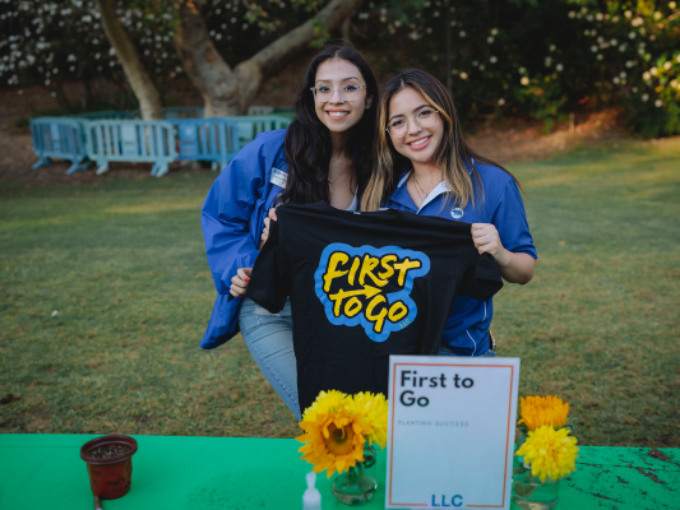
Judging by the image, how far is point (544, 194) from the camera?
8798 mm

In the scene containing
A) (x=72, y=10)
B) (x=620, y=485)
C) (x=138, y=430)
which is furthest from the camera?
(x=72, y=10)

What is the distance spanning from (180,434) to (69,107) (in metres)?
17.3

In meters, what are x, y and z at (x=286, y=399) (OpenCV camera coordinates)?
(-0.19, 0.53, 2.09)

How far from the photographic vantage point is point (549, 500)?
148 cm

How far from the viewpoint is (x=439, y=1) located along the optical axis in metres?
15.9

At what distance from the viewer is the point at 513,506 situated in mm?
1493

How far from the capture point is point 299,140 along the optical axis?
2.30 metres

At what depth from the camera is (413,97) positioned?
2093mm

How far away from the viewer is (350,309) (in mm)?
1846

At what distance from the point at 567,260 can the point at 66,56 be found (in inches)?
705

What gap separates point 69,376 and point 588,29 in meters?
14.2

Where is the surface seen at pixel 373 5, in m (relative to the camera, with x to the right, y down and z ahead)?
(0.90, -6.75, 15.51)

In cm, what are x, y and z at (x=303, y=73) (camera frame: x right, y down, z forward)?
(-16, -80, 252)

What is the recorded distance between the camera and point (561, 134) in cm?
1387

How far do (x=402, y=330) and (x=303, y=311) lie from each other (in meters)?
0.34

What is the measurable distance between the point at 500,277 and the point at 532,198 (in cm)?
723

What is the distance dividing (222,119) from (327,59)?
971 cm

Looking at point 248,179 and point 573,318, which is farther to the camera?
point 573,318

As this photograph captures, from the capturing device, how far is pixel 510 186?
2.04m

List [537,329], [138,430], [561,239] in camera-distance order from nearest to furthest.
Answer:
1. [138,430]
2. [537,329]
3. [561,239]

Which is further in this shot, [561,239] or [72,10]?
[72,10]

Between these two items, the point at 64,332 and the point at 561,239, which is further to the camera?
the point at 561,239
